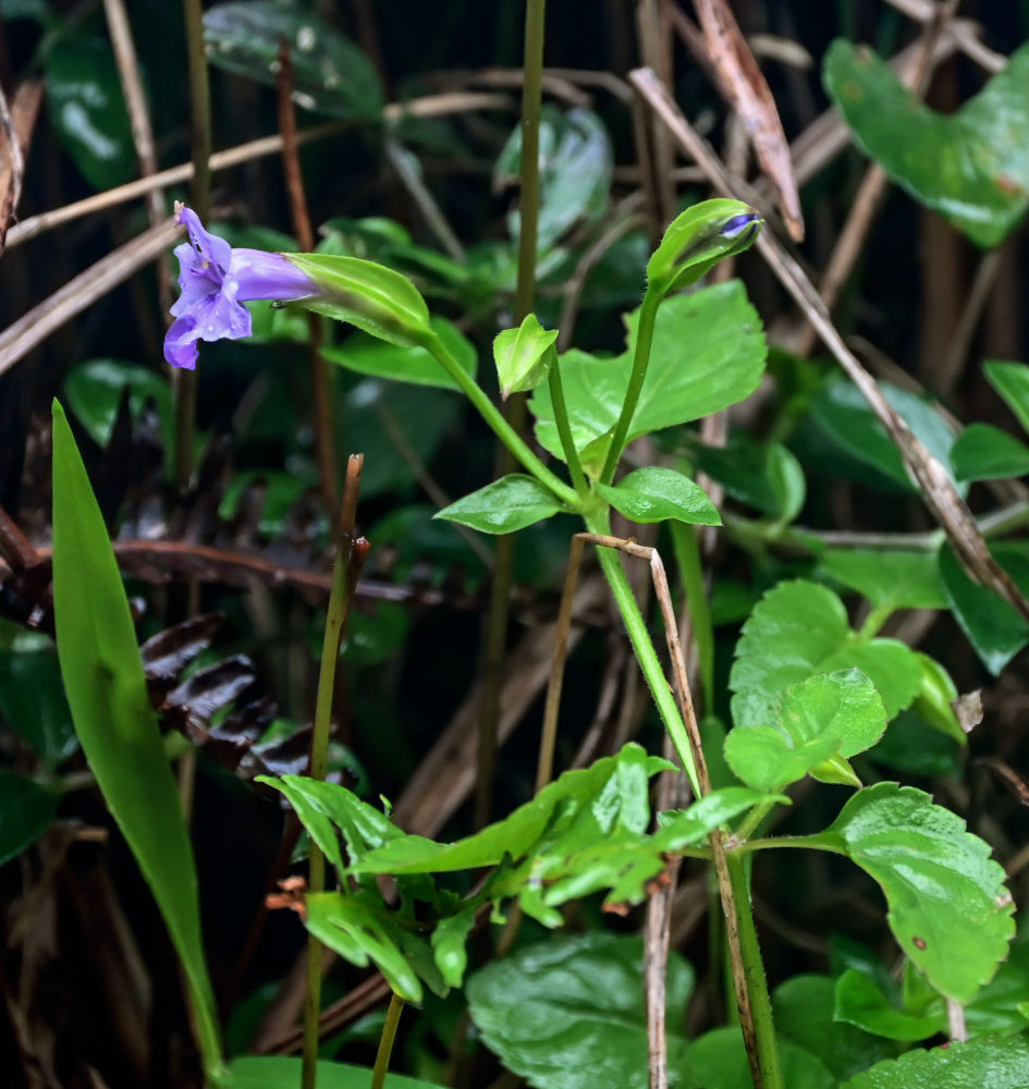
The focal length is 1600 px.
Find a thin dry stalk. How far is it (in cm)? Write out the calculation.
Location: (314, 319)
Opposite edges: (281, 41), (330, 518)
Apparent span = sqrt((330 - 281)^2 + (518 - 41)^2) = 480 px
Physical span: about 6.4 cm
Depth = focal length * physical span / apparent span = 1600 * 6.4 / 480 = 21.3 cm
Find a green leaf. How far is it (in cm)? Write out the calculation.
Location: (119, 717)
Opposite edges: (53, 406), (217, 1071)
Apparent span = sqrt((217 - 53)^2 + (1071 - 406)^2) = 685 px
Physical span: about 7.1 cm
Depth = focal length * physical span / apparent span = 1600 * 7.1 / 685 = 16.6 cm
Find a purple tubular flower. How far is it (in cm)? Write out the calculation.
Location: (223, 290)
Opposite edges: (164, 338), (280, 255)
Apparent span = sqrt((280 - 164)^2 + (338 - 255)^2) = 143 px
Physical span: about 1.4 cm
Depth = focal length * physical span / apparent span = 1600 * 1.4 / 143 = 15.7 cm
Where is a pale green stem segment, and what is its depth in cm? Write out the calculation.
Location: (645, 650)
Opposite edges: (592, 515), (699, 796)
Apparent span = sqrt((699 - 592)^2 + (796 - 515)^2) = 301 px
Physical span: about 2.9 cm
Depth = focal length * physical span / apparent span = 1600 * 2.9 / 301 = 15.4 cm
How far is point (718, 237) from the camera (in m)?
0.156
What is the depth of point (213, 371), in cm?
27.4
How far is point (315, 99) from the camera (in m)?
0.251
